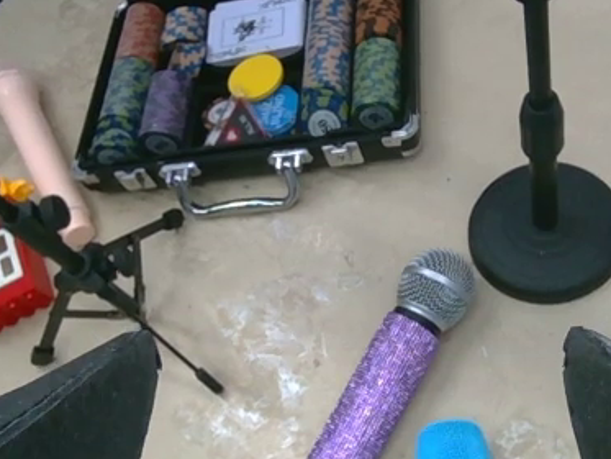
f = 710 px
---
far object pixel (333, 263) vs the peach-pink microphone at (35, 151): The peach-pink microphone at (35, 151)
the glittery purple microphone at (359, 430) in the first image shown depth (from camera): 435 mm
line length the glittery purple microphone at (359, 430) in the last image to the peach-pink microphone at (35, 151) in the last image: 404 mm
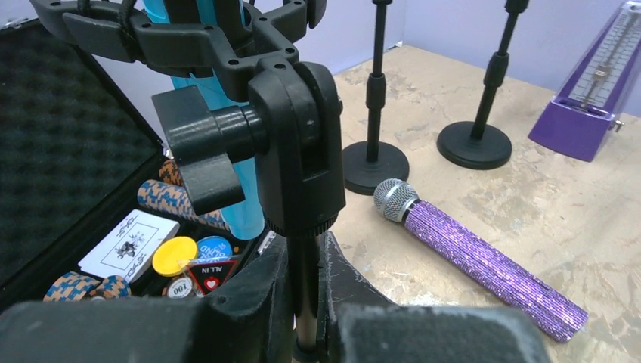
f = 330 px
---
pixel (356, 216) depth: 424 mm
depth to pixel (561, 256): 363 mm
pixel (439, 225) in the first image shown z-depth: 531 mm
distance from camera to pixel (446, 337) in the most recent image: 31 mm
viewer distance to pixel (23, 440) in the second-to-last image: 97 mm
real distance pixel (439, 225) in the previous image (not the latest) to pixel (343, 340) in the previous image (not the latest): 113 mm
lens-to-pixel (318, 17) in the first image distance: 618 mm
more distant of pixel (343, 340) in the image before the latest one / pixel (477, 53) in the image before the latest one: Pixel (477, 53) in the image before the latest one
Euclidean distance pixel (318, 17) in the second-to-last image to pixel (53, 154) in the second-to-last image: 266 mm
